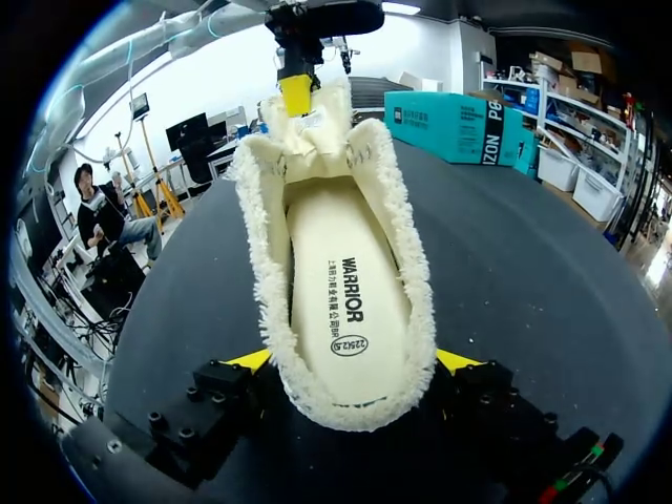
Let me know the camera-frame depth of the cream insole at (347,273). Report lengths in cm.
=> Roughly 12.2 centimeters.
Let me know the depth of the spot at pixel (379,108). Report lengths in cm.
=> Roughly 217.8 centimeters.
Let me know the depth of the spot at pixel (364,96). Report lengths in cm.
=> Roughly 212.5 centimeters.
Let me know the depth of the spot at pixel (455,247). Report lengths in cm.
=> Roughly 18.0 centimeters.
